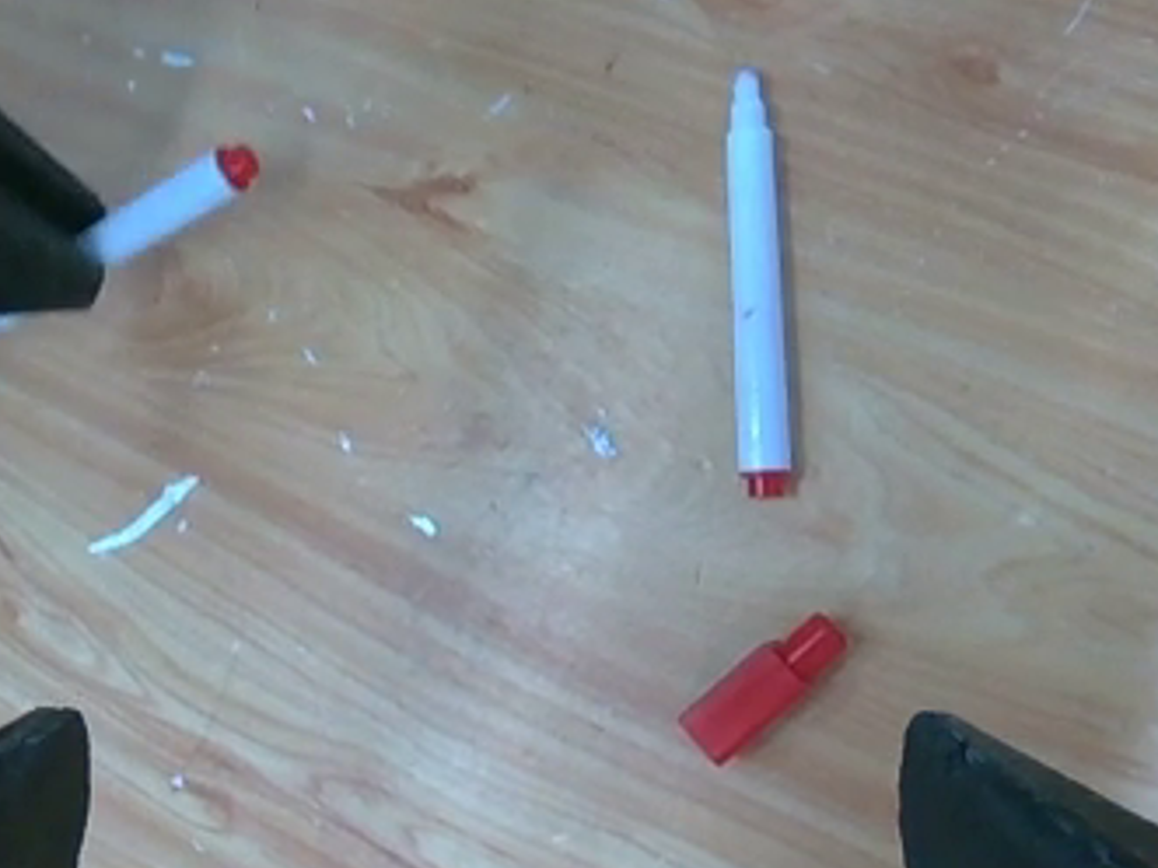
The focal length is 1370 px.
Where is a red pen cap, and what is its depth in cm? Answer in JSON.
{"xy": [746, 701], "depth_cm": 25.8}
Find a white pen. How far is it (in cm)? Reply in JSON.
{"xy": [757, 239], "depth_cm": 26.2}
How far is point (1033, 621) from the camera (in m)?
0.251
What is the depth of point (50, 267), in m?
0.269
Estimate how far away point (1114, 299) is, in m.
0.246
